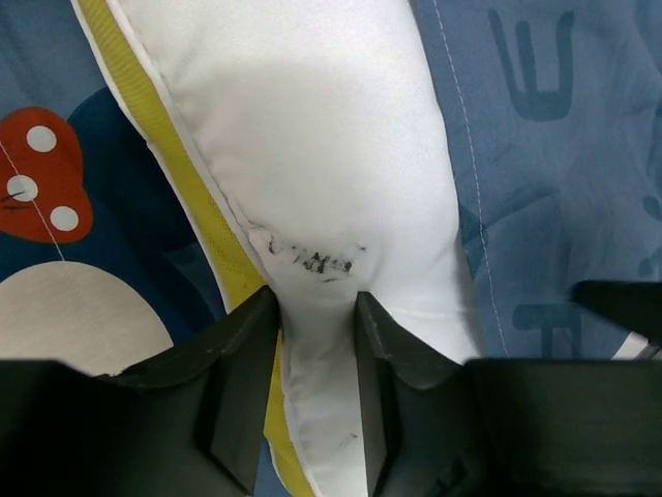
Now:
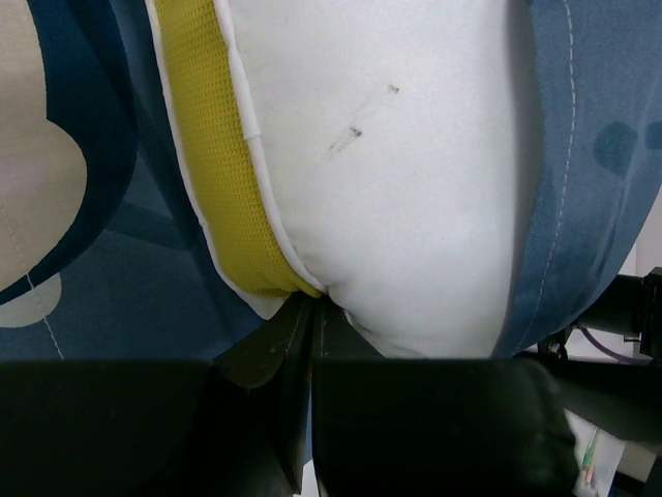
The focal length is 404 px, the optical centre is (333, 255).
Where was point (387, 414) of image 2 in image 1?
on the gripper
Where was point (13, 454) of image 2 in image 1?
on the gripper
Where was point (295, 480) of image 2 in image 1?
on the gripper
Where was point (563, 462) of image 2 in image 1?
on the gripper
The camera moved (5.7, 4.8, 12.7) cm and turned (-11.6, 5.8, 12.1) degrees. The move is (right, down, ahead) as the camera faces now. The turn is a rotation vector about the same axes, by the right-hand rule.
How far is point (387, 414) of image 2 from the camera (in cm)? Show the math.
Match in image 1: it moves with the camera, so can't triangulate
Estimated depth ≈ 3.0 cm
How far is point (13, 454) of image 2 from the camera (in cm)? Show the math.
Match in image 1: it moves with the camera, so can't triangulate
Estimated depth ≈ 2.8 cm
